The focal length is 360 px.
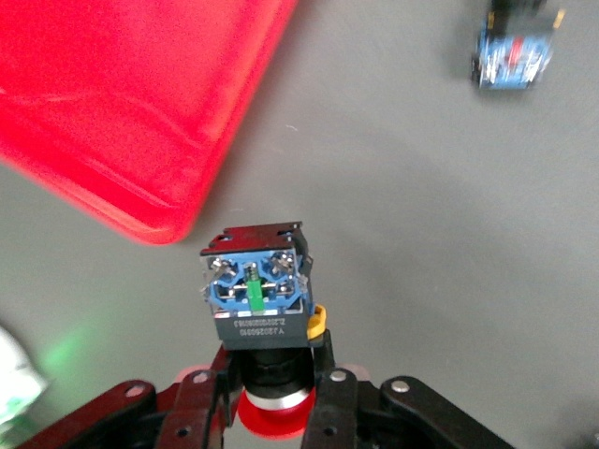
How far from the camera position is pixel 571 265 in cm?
26.7

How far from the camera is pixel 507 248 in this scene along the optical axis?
0.889 feet

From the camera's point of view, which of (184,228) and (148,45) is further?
(184,228)

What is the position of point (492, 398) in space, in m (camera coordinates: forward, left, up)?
(0.332, -0.176, -0.157)

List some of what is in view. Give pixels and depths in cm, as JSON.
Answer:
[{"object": "red-capped button", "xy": [257, 285], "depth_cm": 11.6}, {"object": "red tray", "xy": [112, 112], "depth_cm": 29.0}]

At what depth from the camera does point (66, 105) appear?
29.5cm

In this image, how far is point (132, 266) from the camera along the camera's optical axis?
13.97 inches

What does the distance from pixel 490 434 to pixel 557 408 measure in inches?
12.35

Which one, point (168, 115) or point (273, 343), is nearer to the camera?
point (273, 343)

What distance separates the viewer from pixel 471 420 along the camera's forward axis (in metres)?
0.094

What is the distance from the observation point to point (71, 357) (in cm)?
43.8

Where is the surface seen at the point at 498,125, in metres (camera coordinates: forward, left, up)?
(0.238, -0.130, 0.068)

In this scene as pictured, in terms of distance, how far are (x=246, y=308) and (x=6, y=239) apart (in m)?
0.387

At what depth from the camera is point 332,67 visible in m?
0.244

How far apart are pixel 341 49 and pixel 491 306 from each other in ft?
0.753

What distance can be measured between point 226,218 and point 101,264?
6.05 inches

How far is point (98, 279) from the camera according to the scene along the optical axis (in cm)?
37.2

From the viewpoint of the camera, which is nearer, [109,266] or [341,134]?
[341,134]
